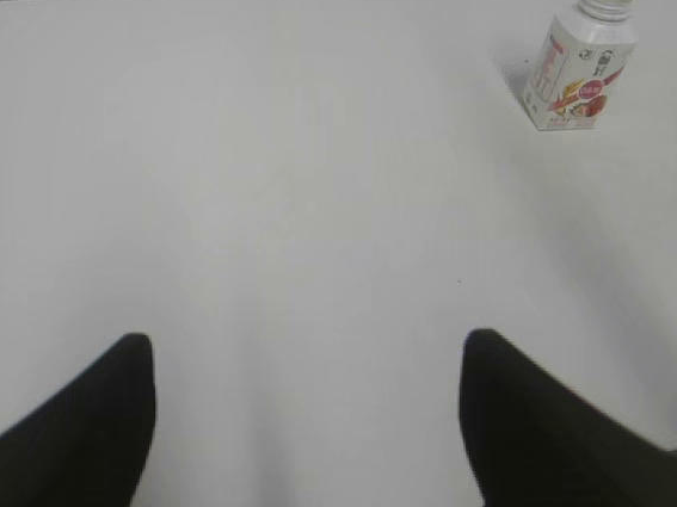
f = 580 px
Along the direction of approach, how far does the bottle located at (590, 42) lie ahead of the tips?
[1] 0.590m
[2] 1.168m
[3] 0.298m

3

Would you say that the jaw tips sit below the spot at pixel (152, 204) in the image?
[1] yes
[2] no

1

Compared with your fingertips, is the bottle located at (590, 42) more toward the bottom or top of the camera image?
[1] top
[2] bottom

1

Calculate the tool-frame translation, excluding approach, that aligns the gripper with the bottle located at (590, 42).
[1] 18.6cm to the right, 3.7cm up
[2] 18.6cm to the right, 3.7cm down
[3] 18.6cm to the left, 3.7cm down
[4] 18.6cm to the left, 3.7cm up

1

